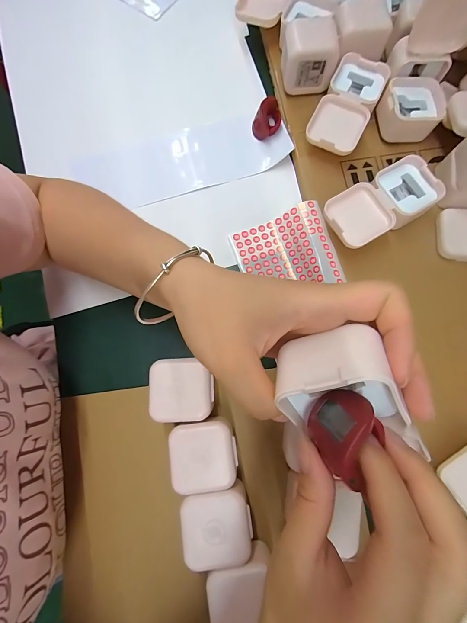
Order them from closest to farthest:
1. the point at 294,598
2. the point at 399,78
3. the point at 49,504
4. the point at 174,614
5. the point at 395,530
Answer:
the point at 395,530 < the point at 294,598 < the point at 49,504 < the point at 174,614 < the point at 399,78

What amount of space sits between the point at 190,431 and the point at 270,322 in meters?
0.16

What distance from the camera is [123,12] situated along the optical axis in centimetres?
43.0

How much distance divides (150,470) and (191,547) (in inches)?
3.46

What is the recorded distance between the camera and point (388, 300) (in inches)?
5.44

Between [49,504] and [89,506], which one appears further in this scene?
[89,506]

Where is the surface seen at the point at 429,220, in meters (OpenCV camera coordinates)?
(0.204, -0.095, 0.316)

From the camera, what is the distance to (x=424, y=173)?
304mm

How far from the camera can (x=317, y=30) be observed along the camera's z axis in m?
0.32

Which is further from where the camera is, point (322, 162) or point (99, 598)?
point (322, 162)

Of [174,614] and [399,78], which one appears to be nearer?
[174,614]

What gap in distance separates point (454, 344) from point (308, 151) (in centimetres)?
25.8

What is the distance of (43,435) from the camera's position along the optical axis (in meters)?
0.23

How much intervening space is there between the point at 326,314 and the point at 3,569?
257 millimetres

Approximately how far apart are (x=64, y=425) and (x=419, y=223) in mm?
422

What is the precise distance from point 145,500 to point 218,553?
3.75 inches

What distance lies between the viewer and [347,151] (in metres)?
0.32

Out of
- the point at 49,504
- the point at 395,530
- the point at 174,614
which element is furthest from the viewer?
the point at 174,614

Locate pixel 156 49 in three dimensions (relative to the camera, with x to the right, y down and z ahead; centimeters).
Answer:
(-11.3, -38.6, 44.6)

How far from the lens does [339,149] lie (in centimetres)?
31.7

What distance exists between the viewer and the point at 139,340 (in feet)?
1.05

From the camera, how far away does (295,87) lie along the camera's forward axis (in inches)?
13.89

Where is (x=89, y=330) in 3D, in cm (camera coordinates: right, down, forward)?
(-15.3, 2.0, 32.3)
